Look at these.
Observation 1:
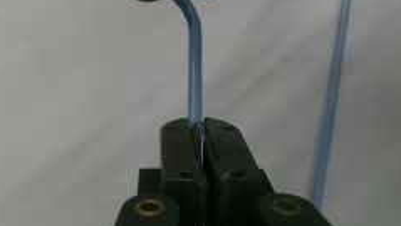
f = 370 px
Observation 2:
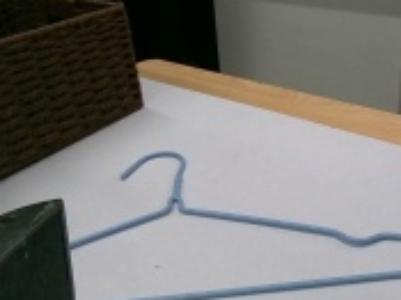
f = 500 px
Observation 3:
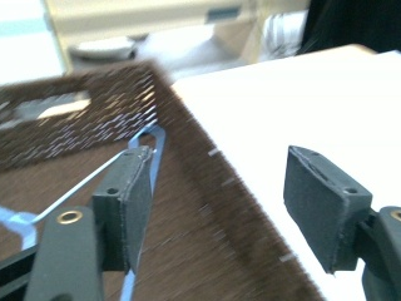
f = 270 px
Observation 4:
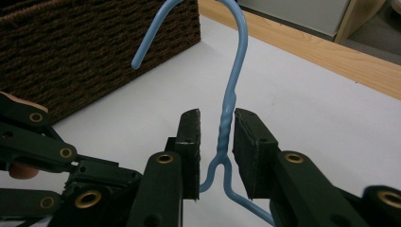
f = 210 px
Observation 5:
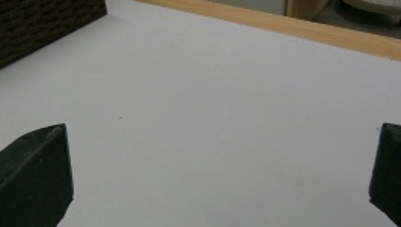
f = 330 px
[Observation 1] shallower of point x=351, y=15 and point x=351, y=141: Point x=351, y=141.
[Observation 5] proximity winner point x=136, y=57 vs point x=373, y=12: Point x=136, y=57.
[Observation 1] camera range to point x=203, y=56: 20.5 cm.
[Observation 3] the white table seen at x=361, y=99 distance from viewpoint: 52.5 cm.
